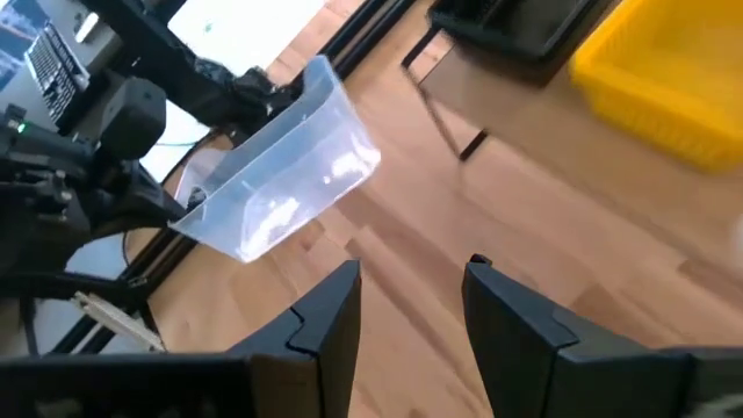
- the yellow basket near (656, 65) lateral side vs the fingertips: Right
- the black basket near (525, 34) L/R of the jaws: Right
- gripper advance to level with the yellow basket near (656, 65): 20 cm
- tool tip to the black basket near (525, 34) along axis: 22 cm
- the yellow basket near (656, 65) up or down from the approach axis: Up
